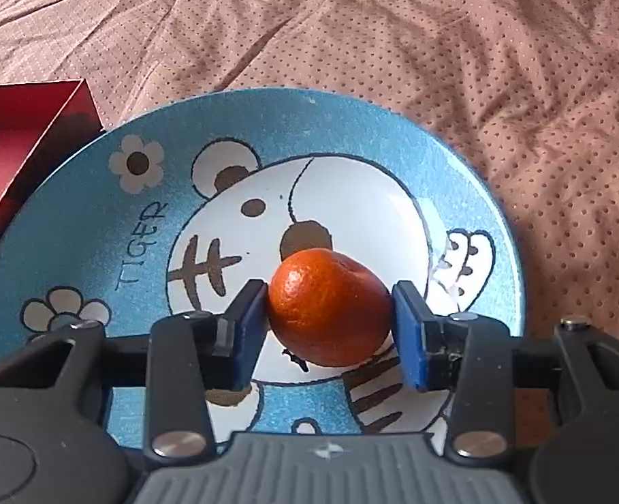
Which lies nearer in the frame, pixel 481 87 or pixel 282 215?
pixel 282 215

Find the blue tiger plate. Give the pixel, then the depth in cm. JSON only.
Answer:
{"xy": [73, 189], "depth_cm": 21.8}

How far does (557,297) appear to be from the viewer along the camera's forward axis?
17.2 cm

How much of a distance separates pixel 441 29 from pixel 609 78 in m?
0.105

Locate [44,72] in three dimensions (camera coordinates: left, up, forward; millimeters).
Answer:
(194, 122, 316)

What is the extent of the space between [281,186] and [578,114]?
0.521 feet

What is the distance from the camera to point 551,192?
7.64 inches

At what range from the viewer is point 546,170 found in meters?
0.202

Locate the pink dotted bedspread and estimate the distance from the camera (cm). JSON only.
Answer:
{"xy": [570, 73], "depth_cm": 24.4}

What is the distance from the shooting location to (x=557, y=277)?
0.175 meters

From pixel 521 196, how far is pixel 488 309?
5.9 centimetres

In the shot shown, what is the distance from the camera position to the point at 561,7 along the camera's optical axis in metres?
0.296

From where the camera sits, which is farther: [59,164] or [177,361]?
[59,164]

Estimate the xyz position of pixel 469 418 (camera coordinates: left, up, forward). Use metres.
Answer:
(-0.022, -0.024, 0.066)

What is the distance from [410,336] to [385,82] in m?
0.184

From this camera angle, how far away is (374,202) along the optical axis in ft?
0.715

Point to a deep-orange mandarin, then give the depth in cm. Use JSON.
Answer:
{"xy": [330, 307], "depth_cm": 13.1}

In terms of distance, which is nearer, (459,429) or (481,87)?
(459,429)

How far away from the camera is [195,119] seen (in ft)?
0.780

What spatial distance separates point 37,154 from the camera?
0.704ft
